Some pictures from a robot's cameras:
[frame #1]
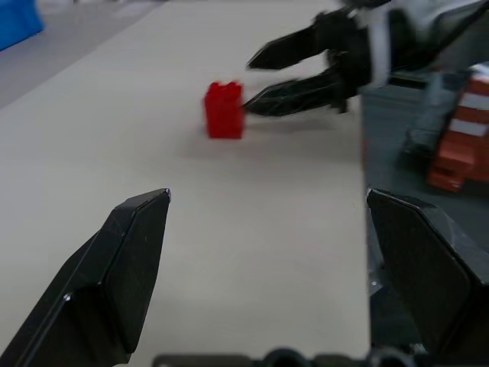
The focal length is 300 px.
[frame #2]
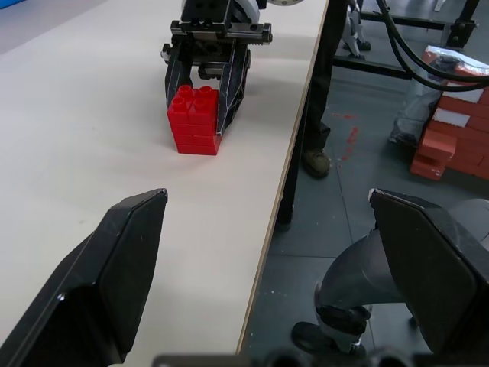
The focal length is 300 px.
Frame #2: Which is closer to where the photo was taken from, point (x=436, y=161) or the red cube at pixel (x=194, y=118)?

The red cube at pixel (x=194, y=118).

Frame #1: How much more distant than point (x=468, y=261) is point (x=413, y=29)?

Roughly 16.3 cm.

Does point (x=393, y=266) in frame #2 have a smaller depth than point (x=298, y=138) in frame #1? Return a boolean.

True

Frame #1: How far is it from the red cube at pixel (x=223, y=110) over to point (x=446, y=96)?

Roughly 108.8 cm.

